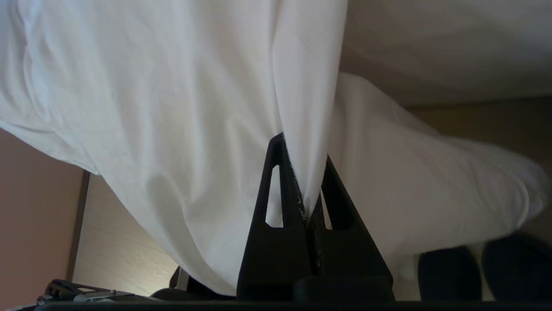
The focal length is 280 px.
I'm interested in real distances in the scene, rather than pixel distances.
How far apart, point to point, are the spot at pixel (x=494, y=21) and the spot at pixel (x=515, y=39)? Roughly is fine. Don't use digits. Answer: Four centimetres.
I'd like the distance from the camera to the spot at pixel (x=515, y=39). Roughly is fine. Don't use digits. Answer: Twenty-five centimetres.
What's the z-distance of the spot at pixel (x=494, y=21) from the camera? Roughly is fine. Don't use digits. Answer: Twenty-four centimetres.
